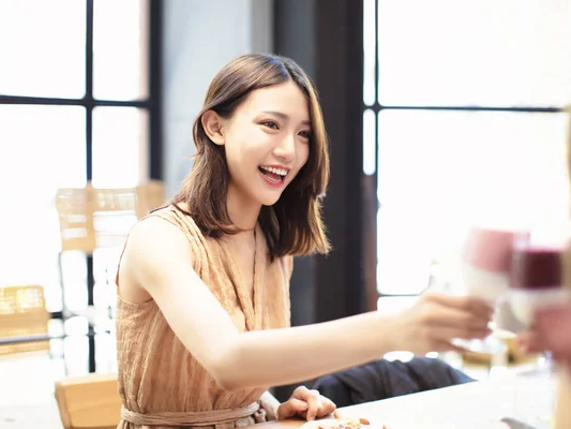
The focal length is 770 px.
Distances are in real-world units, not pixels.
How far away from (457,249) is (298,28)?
9.75 feet

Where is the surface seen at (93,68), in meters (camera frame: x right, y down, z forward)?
(-1.25, -0.95, 5.06)

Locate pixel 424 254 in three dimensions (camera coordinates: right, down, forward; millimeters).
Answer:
(798, 230, 4420)

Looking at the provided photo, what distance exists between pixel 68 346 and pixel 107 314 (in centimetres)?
41

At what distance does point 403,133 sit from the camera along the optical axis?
14.0ft

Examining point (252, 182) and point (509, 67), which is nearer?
point (252, 182)

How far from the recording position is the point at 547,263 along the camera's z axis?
855mm

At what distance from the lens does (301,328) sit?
1.23 meters

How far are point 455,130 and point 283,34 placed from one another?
1.13 m

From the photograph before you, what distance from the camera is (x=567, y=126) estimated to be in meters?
0.66

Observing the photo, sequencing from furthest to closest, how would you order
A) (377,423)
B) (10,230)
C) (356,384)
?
(10,230) > (356,384) > (377,423)

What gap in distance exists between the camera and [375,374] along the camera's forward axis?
2716mm

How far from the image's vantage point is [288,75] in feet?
5.84

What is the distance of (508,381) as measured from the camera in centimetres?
210

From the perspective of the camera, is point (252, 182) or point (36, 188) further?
point (36, 188)

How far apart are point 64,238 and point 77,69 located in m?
1.20

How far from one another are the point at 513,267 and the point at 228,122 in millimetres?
988

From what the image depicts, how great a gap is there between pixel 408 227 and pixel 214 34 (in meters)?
1.55

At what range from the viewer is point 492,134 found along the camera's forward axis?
435 cm

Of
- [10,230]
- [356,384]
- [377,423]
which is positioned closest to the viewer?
[377,423]

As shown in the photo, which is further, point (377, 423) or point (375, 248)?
point (375, 248)

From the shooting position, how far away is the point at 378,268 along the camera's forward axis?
4203mm

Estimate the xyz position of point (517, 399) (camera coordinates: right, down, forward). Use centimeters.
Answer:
(58, 46, 192)
